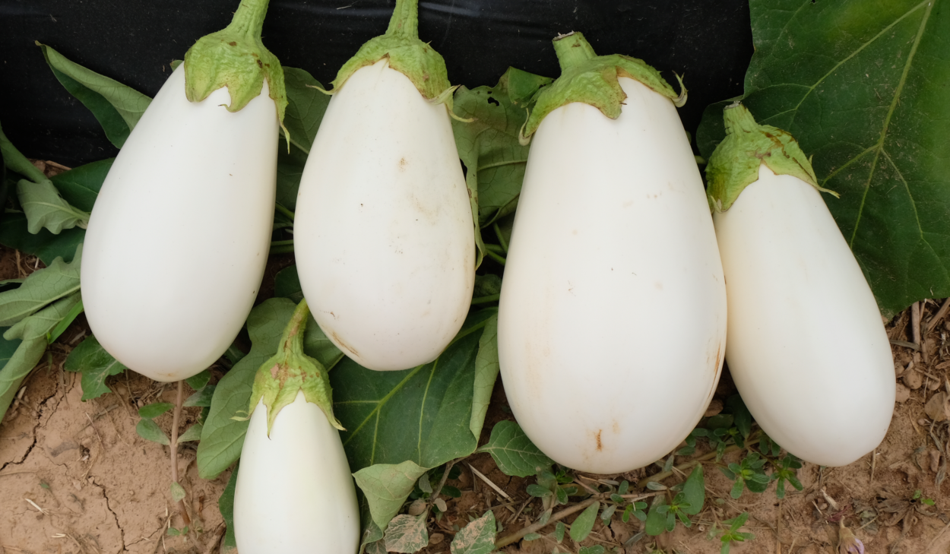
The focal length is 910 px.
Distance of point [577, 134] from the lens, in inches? 13.6 inches
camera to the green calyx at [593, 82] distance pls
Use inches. 13.8 inches
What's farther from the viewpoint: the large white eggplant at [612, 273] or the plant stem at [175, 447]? the plant stem
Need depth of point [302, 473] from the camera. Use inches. 14.8 inches
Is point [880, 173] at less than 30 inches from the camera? yes
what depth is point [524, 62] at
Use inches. 16.0 inches
